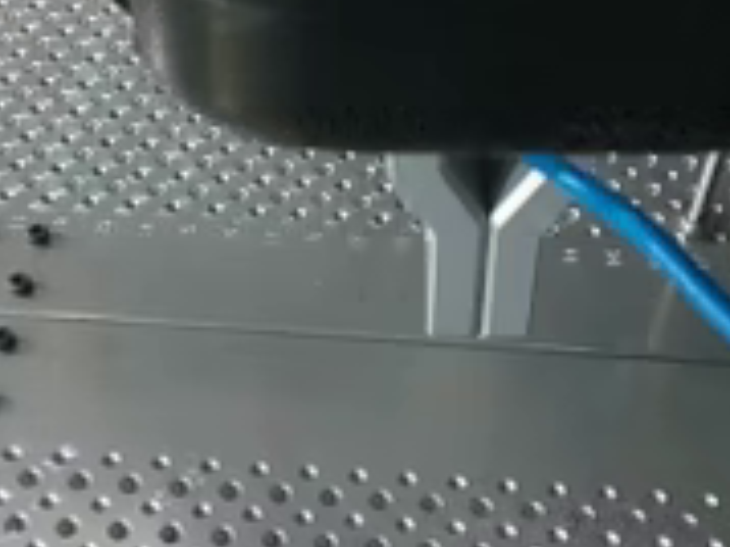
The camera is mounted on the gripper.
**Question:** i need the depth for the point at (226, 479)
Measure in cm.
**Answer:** Approx. 49.8 centimeters.

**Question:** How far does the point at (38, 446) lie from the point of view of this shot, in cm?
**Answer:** Approx. 50.7 centimeters.

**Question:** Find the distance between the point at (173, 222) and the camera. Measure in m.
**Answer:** Approx. 0.584 meters.

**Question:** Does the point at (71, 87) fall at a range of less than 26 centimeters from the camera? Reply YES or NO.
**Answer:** NO.

